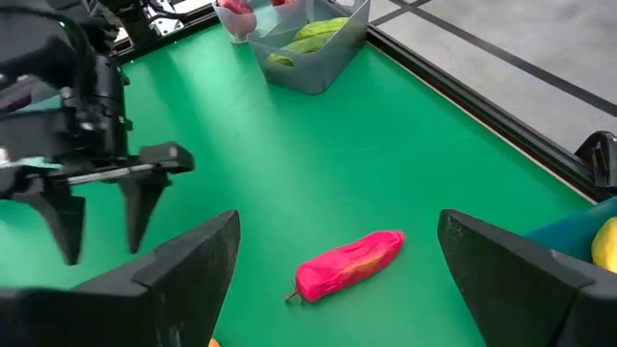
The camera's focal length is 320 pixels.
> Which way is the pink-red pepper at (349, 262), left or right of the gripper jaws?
Right.
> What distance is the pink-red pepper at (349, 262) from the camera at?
Approximately 31.1 centimetres.
